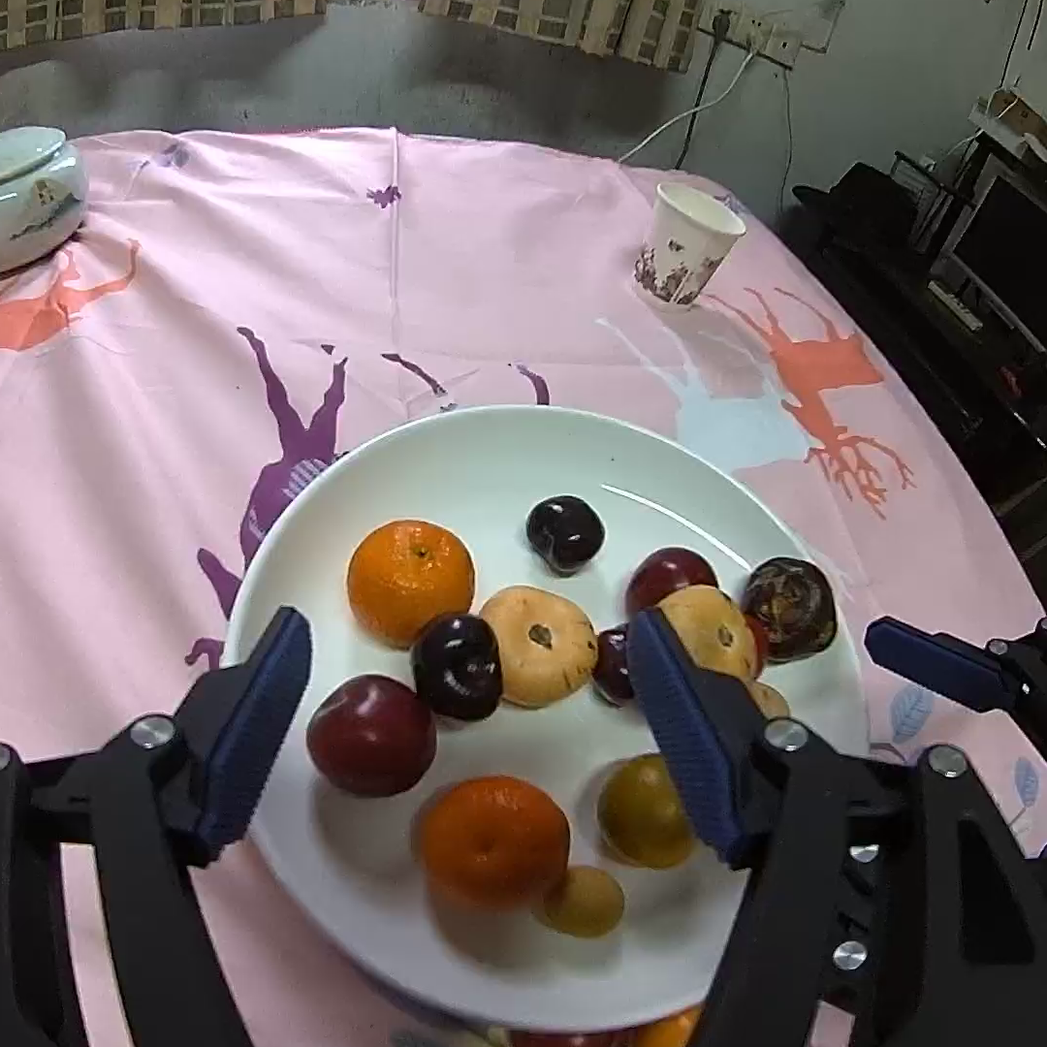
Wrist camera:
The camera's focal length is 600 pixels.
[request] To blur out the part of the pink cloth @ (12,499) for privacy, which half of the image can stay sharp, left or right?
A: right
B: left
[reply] A
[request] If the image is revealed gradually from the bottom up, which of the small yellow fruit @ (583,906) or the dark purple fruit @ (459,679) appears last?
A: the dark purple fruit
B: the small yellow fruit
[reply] A
